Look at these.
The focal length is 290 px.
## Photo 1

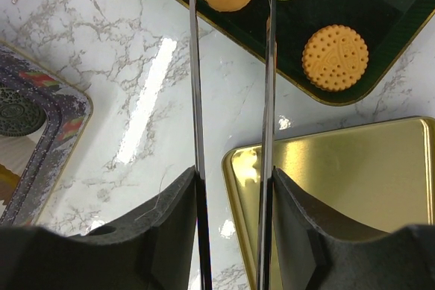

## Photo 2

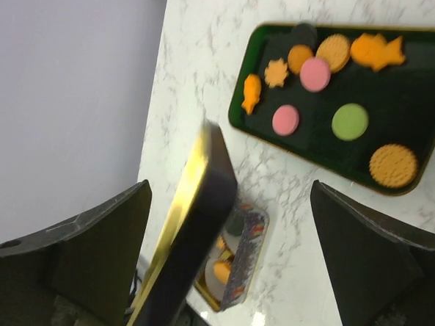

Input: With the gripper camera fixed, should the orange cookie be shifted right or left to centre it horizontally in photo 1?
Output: left
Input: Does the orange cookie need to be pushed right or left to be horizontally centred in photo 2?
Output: left
